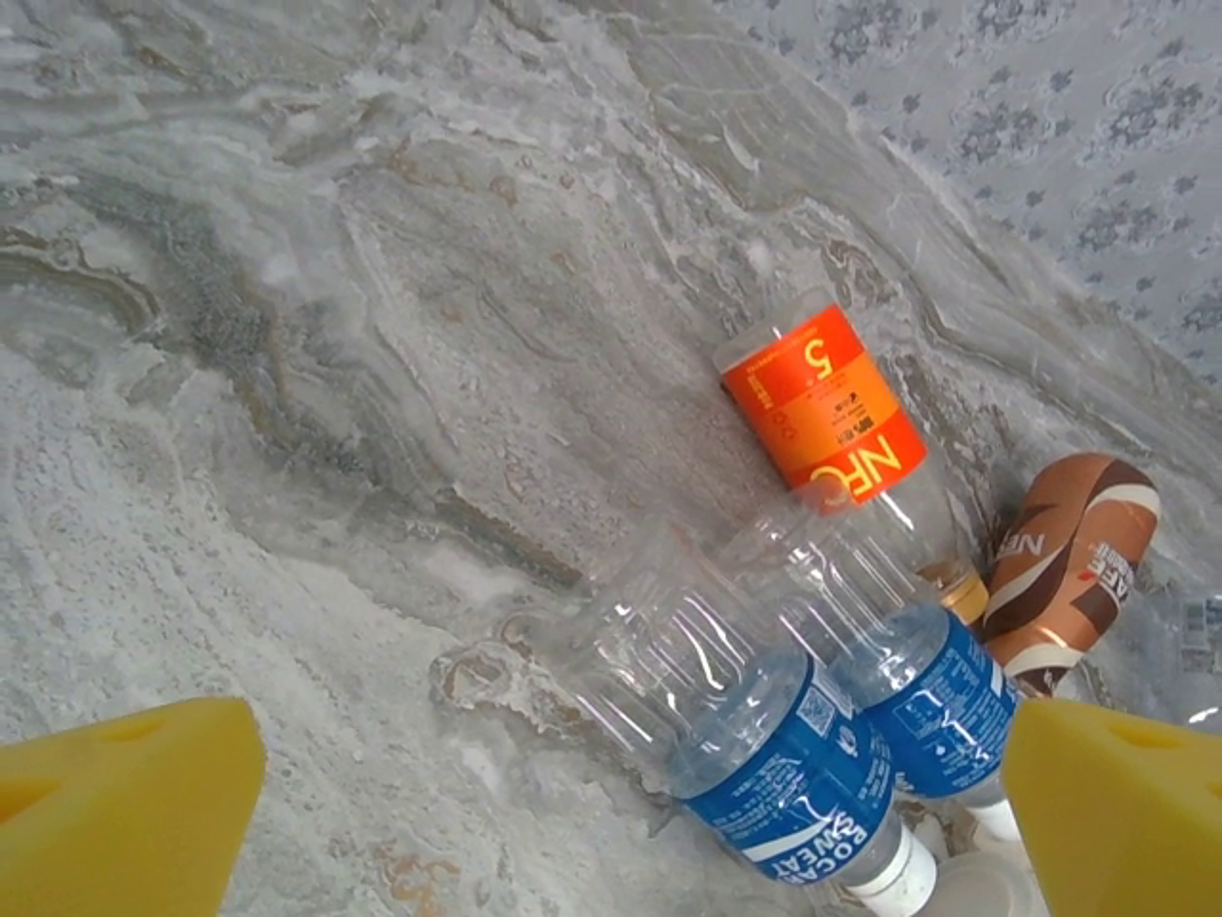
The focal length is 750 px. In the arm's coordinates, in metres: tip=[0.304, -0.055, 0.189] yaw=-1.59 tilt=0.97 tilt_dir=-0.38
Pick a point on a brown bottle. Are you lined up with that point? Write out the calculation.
Brown bottle: pixel (1070, 575)
Spot straight below the gripper: (381, 779)
Error right in the picture: about 0.287 m
Error up in the picture: about 0.088 m
Picture right, in the arm's axes = (cos(yaw), sin(yaw)) = (cos(-1.59), sin(-1.59)) = (-0.019, -1.000)
Picture up, in the arm's axes = (-sin(yaw), cos(yaw)) = (1.000, -0.019)
Move = error right * picture right + error up * picture up = 0.287 * (-0.019, -1.000) + 0.088 * (1.000, -0.019) = (0.083, -0.289) m
Target = tip + move = (0.304, -0.055) + (0.083, -0.289) = (0.387, -0.344) m
Distance to move = sqrt(0.083^2 + (-0.289)^2) = 0.301 m
Lined up (within 0.02 m)? 0.301 >= 0.02, so no
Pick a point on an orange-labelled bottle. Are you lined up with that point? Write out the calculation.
Orange-labelled bottle: pixel (821, 409)
Spot straight below the gripper: (381, 779)
Error right in the picture: about 0.146 m
Error up in the picture: about 0.138 m
Picture right, in the arm's axes = (cos(yaw), sin(yaw)) = (cos(-1.59), sin(-1.59)) = (-0.019, -1.000)
Picture up, in the arm's axes = (-sin(yaw), cos(yaw)) = (1.000, -0.019)
Move = error right * picture right + error up * picture up = 0.146 * (-0.019, -1.000) + 0.138 * (1.000, -0.019) = (0.135, -0.149) m
Target = tip + move = (0.304, -0.055) + (0.135, -0.149) = (0.439, -0.204) m
Distance to move = sqrt(0.135^2 + (-0.149)^2) = 0.201 m
Lined up (within 0.02 m)? 0.201 >= 0.02, so no
